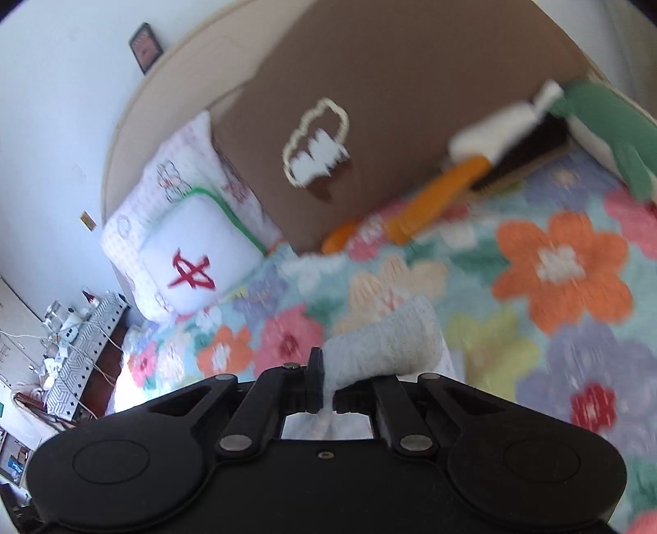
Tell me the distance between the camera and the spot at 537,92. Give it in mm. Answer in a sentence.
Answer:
From the lens, the spot at 537,92 is about 293 millimeters away.
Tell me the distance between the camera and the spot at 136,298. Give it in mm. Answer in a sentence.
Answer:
From the lens, the spot at 136,298 is about 875 millimeters away.
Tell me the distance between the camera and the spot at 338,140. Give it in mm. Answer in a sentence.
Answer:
From the lens, the spot at 338,140 is about 420 millimeters away.
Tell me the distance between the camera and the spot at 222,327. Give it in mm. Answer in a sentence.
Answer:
From the lens, the spot at 222,327 is about 620 millimeters away.
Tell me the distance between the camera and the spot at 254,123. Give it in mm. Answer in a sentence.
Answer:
From the lens, the spot at 254,123 is about 477 millimeters away.
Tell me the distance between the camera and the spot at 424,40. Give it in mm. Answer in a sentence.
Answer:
From the lens, the spot at 424,40 is about 305 millimeters away.
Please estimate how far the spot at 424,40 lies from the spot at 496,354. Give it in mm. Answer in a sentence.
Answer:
As the crow flies, the spot at 424,40 to the spot at 496,354 is 405 millimeters.
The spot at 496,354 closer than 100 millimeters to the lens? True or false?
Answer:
False
